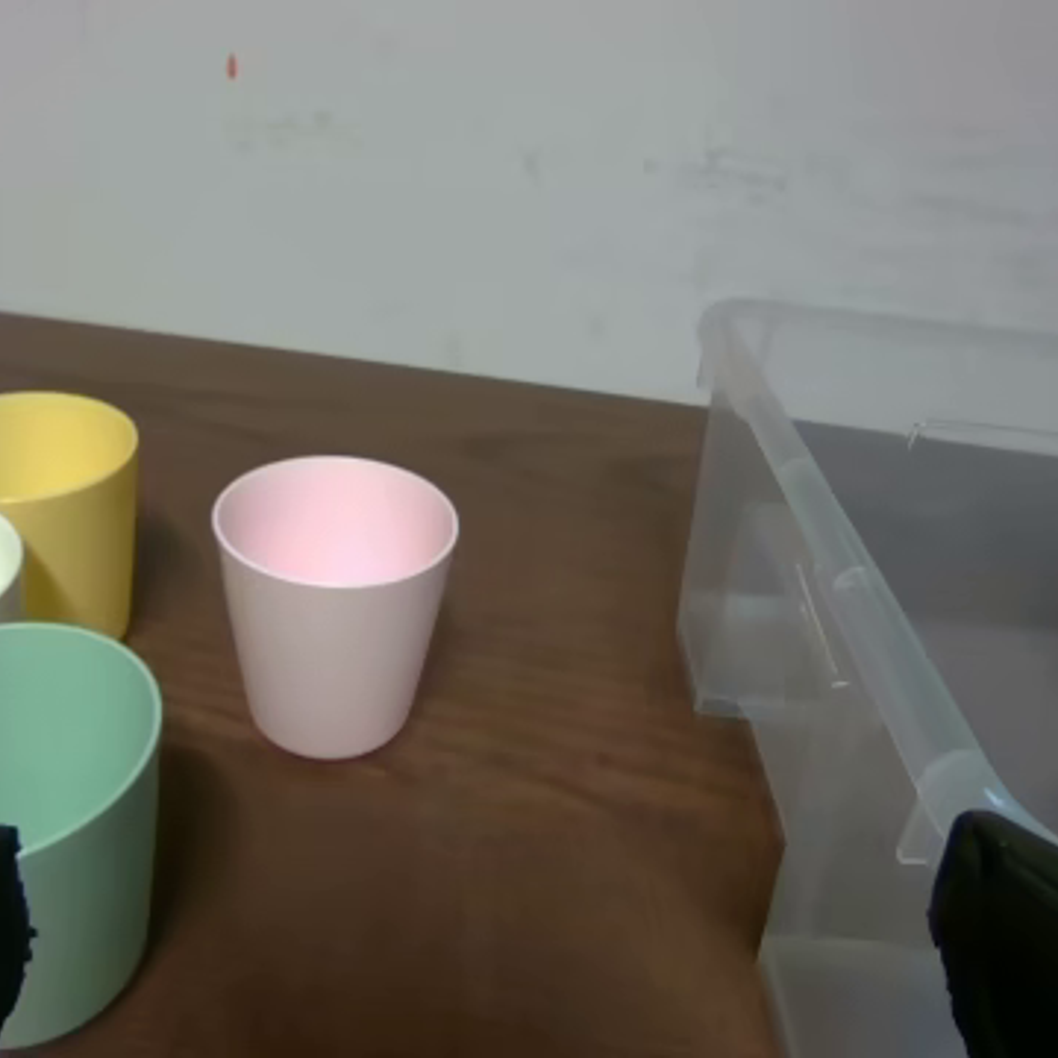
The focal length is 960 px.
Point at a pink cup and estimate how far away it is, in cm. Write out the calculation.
Pixel: (333, 527)
Edge pixels: (323, 457), (376, 746)
Size in the image = √((376 - 323)² + (746 - 457)²) = 294 px
True size ≈ 10.1 cm
Depth = focal length × true size / size in the image = 960 × 10.1 / 294 = 33.0 cm
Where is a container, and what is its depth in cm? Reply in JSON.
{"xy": [968, 486], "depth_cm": 38.9}
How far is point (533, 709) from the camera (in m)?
0.36
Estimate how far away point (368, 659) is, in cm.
29.8
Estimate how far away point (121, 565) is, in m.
0.35
